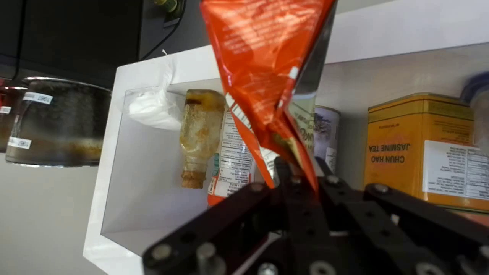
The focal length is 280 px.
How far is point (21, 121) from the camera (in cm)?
38.8
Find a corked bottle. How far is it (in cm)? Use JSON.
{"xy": [202, 129], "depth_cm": 33.3}
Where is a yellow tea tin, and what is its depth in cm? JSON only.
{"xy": [394, 152], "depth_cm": 26.8}
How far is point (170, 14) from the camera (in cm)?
61.9
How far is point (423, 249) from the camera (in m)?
0.08
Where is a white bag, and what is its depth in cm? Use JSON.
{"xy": [153, 111], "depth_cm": 35.8}
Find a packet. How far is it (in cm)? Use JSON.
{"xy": [263, 49], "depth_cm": 12.7}
